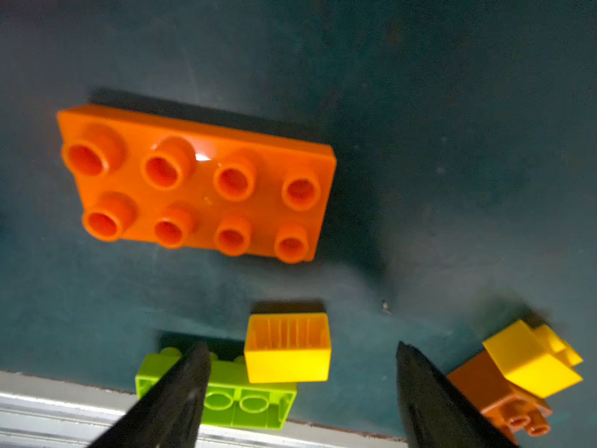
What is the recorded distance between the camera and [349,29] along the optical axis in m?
0.054

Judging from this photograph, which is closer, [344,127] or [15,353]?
[344,127]

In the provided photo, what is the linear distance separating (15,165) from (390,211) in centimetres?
10.7

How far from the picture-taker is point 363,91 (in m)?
0.061

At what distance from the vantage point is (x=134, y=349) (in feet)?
0.367

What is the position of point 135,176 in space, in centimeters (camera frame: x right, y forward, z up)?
(-3.9, 6.1, 1.1)

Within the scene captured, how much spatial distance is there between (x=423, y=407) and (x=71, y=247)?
4.73 inches

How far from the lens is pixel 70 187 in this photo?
0.239 feet

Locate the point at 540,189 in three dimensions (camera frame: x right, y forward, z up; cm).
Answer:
(7.4, 7.4, 1.0)

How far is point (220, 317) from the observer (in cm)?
10.1

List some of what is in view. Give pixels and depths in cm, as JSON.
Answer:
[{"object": "small yellow plastic brick", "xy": [287, 351], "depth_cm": 8.8}]

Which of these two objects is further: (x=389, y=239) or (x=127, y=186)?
(x=389, y=239)

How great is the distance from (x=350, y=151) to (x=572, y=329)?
0.132 metres

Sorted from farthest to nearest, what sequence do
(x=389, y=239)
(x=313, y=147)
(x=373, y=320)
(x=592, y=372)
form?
(x=592, y=372) → (x=373, y=320) → (x=389, y=239) → (x=313, y=147)

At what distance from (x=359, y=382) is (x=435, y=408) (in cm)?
6.7

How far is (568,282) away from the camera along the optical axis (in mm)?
95

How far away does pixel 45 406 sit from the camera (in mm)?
132

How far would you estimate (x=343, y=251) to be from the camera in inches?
3.37
